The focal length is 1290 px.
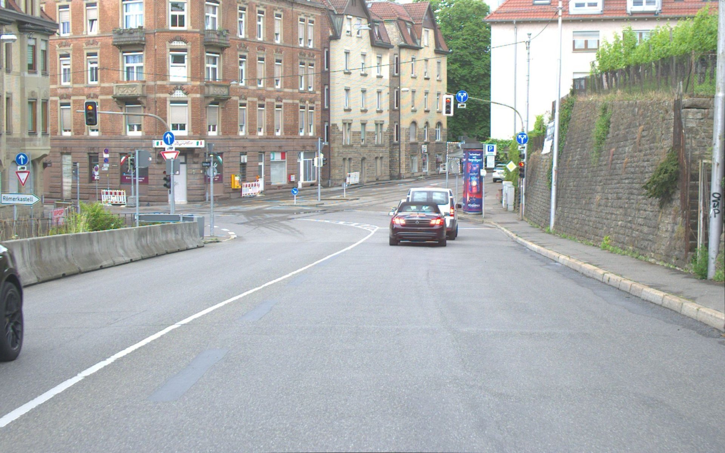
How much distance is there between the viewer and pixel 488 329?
591 inches

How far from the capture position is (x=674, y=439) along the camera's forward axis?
8459 mm

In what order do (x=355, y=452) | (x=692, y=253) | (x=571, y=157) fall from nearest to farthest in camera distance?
(x=355, y=452)
(x=692, y=253)
(x=571, y=157)

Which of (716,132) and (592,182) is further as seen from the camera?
(592,182)

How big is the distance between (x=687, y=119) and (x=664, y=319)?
10.6 metres

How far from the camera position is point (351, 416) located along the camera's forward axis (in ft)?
29.8

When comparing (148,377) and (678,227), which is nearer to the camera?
(148,377)

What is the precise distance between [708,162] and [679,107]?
2.38 metres

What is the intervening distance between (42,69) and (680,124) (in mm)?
48915

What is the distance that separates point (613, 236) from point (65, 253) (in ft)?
52.3

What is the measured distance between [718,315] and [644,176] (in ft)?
52.3

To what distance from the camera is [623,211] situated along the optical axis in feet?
112

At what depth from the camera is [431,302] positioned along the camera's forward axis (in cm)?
1826

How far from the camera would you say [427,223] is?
3971cm

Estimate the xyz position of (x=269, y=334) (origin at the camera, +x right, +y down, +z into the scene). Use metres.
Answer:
(-0.99, 1.22, 14.11)

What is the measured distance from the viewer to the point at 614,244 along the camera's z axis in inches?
1316

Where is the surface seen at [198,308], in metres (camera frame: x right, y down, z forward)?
(-2.12, 1.13, 16.99)

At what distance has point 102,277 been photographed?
951 inches

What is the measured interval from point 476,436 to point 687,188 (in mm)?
18288

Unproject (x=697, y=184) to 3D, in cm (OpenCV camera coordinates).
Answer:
(636, -70, 2441)

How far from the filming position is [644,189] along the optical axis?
31053 mm

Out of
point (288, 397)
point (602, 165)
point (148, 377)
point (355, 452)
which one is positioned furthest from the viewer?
point (602, 165)
